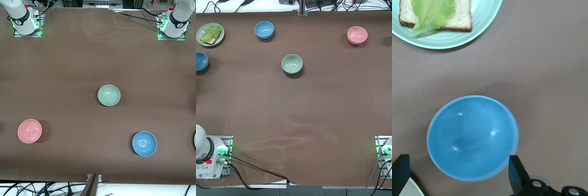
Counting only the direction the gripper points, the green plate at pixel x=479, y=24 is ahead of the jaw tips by 111mm.
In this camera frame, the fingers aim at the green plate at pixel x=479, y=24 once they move up.
